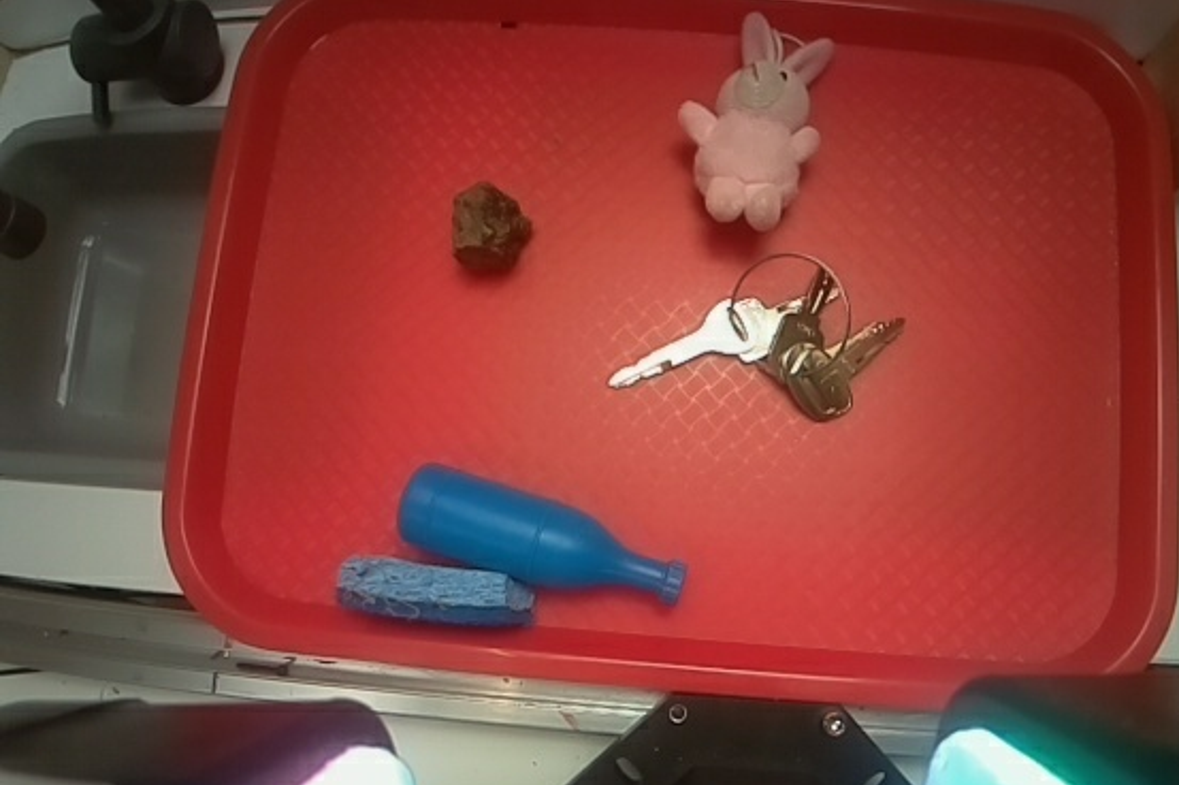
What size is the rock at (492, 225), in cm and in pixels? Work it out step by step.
Actual span ≈ 3.8 cm
Edges: (492, 184), (492, 276)
Span in the image = 276 - 184 = 92 px
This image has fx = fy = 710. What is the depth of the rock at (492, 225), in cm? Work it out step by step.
Depth = focal length × actual span / span in the image = 710 × 3.8 / 92 = 29.3 cm
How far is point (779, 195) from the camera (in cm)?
27.6
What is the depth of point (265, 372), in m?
0.308
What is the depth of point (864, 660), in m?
0.283
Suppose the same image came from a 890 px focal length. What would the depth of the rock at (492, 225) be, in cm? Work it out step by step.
Depth = focal length × actual span / span in the image = 890 × 3.8 / 92 = 36.8 cm
